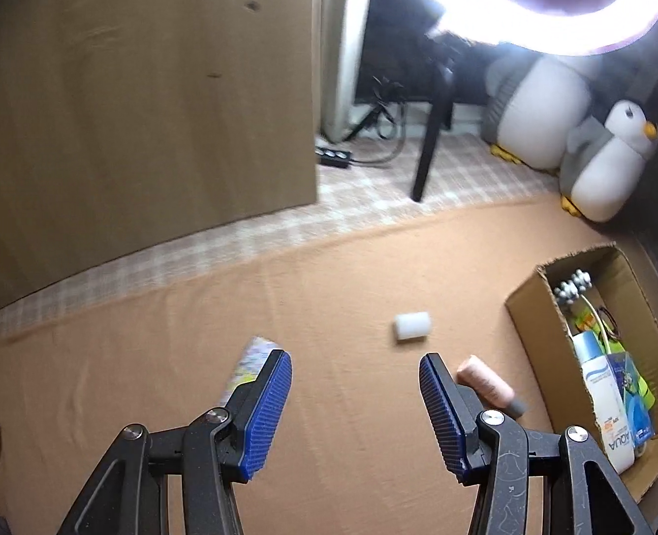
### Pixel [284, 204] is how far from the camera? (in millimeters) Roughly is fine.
331 mm

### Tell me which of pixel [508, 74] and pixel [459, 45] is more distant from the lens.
Pixel [508, 74]

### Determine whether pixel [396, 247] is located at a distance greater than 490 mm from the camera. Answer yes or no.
No

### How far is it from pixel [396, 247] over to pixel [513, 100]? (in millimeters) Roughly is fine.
326 mm

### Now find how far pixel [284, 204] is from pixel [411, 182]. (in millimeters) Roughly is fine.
165 mm

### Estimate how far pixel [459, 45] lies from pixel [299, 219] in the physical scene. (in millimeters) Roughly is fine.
280 mm

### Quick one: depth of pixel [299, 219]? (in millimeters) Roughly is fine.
331 mm

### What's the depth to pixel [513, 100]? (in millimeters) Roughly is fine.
355 mm

